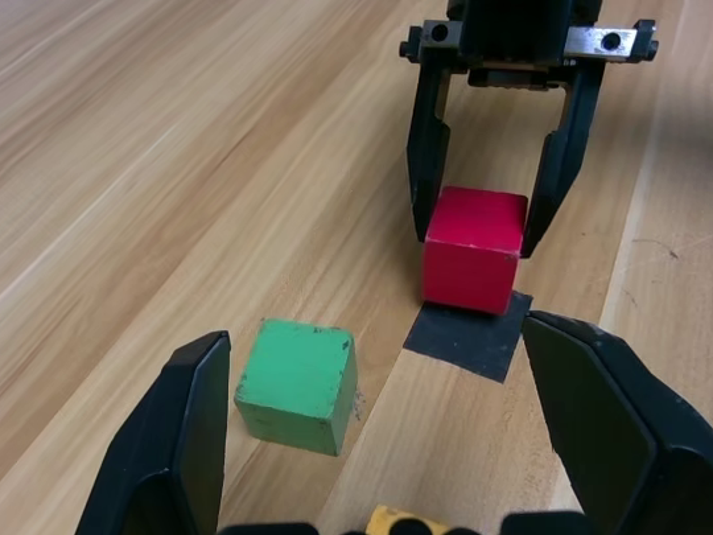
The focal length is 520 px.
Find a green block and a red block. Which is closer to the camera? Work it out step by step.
Green block: at (295, 381), depth ≈ 20.6 cm
Red block: at (473, 250), depth ≈ 22.7 cm
Depths: 20.6 < 22.7
Answer: green block
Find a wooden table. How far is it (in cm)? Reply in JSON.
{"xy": [89, 169], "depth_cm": 36.2}
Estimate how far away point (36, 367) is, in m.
0.271
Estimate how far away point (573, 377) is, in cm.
9.9
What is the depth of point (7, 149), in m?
0.384
